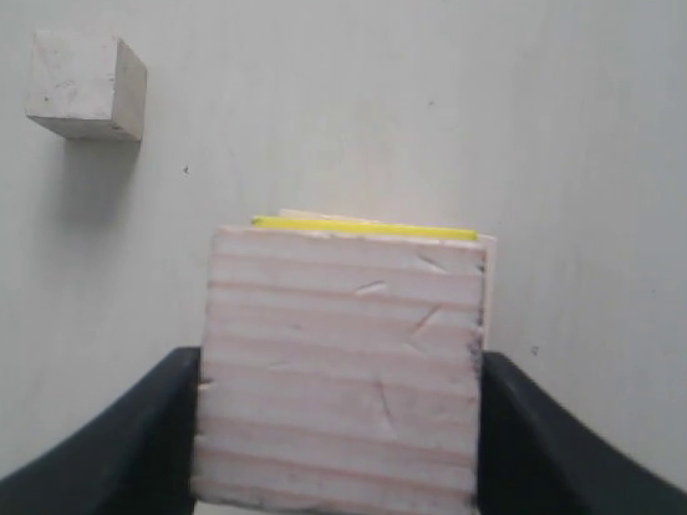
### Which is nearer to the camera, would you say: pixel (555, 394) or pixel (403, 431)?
Pixel (403, 431)

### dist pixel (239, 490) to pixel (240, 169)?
About 21.5 cm

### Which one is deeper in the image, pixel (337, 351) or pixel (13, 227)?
Pixel (13, 227)

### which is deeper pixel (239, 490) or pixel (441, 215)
Pixel (441, 215)

